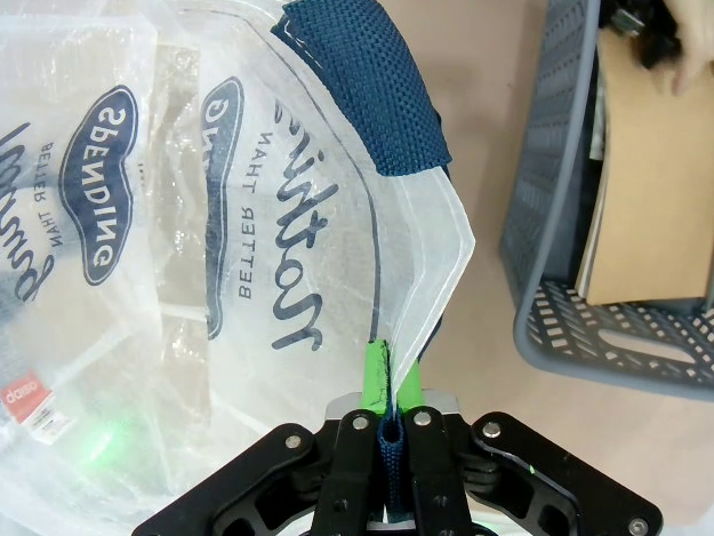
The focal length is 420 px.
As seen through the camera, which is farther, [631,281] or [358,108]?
[631,281]

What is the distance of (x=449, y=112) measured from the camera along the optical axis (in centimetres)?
28.7

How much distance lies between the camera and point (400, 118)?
11.8 cm

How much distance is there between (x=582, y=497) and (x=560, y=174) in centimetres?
14.5

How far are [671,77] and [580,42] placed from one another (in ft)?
0.502

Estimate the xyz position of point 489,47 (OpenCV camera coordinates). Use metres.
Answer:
(0.097, -0.162, 0.266)

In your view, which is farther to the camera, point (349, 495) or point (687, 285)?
point (687, 285)

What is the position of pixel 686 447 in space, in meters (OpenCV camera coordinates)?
(0.338, 0.179, 0.299)

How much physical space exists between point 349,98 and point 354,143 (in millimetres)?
15

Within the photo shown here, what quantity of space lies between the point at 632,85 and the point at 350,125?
24.5cm

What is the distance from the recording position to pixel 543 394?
323 mm

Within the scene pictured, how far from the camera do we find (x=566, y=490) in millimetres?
71

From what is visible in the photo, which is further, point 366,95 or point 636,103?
point 636,103

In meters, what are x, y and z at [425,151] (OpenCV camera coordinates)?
(0.020, -0.035, 0.120)

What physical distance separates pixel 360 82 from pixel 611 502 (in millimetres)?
126

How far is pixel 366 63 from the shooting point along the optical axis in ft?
0.377

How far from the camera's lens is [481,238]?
0.997 feet

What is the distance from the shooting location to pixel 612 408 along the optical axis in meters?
0.310

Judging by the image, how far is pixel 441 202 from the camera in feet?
0.401

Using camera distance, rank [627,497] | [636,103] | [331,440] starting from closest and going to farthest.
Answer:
[627,497] → [331,440] → [636,103]

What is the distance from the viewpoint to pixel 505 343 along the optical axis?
0.320 meters

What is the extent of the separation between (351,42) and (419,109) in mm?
29

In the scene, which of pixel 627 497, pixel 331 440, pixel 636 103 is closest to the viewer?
pixel 627 497
